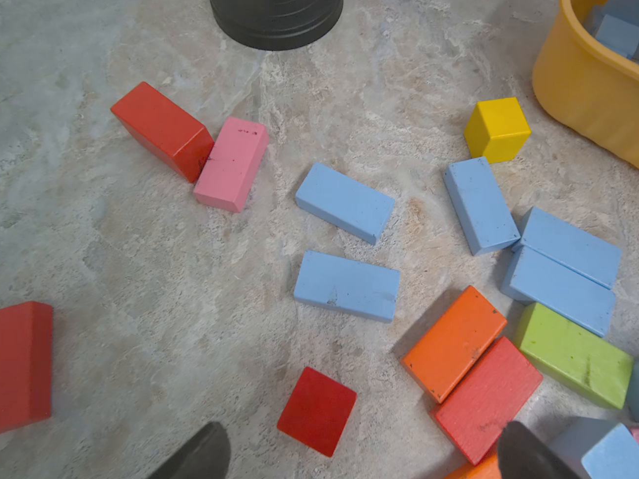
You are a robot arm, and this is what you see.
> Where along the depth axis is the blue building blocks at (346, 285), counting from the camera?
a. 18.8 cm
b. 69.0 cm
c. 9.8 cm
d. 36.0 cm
a
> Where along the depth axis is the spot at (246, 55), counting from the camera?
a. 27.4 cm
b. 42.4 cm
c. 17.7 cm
a
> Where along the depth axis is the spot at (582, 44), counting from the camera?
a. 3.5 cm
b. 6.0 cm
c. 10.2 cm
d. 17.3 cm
d
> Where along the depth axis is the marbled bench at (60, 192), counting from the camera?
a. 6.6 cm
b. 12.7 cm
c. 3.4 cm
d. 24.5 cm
d
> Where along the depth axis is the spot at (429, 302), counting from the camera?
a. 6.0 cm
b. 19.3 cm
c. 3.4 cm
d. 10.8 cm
b
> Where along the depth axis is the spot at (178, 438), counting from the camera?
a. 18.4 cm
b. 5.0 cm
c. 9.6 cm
a
